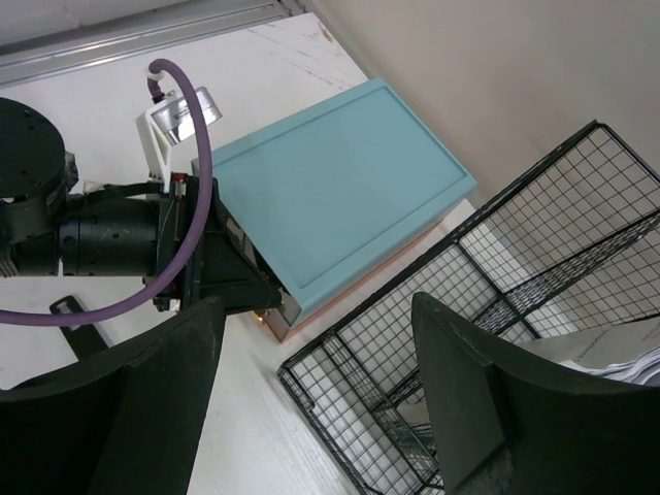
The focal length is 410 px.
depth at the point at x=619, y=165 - 43cm
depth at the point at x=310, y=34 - 66cm
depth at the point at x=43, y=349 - 39cm
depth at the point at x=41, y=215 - 21cm
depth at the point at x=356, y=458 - 42cm
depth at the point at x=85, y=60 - 55cm
